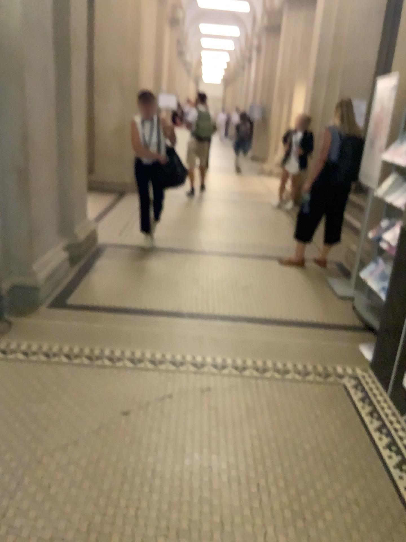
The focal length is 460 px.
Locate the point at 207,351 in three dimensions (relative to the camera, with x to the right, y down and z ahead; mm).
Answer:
(32, 554, 2938)

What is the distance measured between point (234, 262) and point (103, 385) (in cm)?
240

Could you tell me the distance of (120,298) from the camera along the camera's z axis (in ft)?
11.9

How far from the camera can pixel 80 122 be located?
4277 millimetres

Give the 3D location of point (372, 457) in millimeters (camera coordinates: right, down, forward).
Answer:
(786, 888, 2117)

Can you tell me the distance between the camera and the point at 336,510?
1.78 m

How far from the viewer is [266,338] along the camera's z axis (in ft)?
10.4

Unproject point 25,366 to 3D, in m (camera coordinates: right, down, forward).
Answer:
(-1.01, 0.58, 2.61)

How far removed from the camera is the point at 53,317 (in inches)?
128

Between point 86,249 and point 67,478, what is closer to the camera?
point 67,478

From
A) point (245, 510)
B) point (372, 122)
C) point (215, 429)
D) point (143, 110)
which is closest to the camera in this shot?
point (245, 510)

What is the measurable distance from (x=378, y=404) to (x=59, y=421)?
1.67 m

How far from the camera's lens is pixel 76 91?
412 centimetres

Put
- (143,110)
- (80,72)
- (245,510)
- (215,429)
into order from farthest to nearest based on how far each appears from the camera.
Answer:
1. (143,110)
2. (80,72)
3. (215,429)
4. (245,510)

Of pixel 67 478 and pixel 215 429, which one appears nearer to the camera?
pixel 67 478

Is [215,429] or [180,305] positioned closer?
[215,429]

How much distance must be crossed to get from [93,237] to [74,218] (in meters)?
0.36

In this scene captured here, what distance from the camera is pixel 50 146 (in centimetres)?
335

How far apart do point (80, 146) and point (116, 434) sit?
9.98 feet

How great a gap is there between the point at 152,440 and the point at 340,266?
297cm

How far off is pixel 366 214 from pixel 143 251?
2284mm

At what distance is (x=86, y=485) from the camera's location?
182cm

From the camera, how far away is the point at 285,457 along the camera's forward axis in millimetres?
2061
